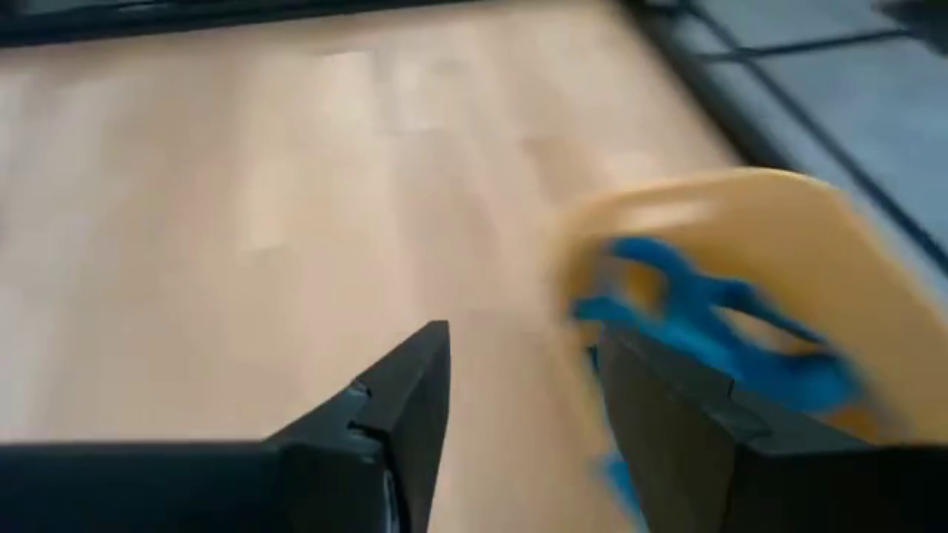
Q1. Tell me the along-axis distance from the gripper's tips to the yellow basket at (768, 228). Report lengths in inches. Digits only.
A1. 5.1

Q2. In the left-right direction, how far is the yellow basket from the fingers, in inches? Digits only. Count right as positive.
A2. 5.3

